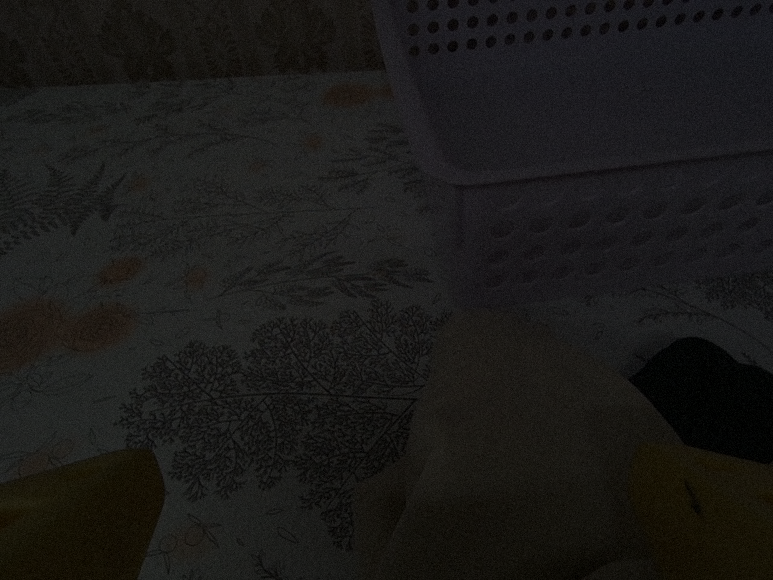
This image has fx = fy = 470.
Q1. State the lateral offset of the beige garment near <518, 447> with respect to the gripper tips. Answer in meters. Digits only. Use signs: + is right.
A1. +0.027

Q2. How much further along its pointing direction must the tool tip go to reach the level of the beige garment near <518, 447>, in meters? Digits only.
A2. 0.010

